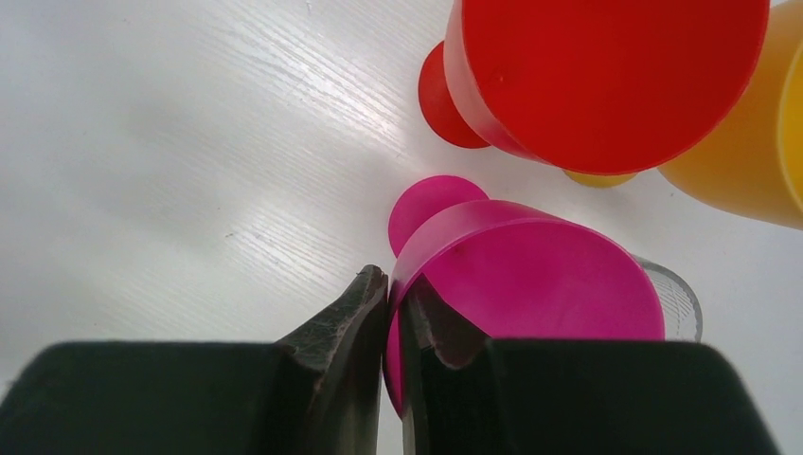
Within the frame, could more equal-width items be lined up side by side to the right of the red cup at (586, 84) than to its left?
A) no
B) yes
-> A
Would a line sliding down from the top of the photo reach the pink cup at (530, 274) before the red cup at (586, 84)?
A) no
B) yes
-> A
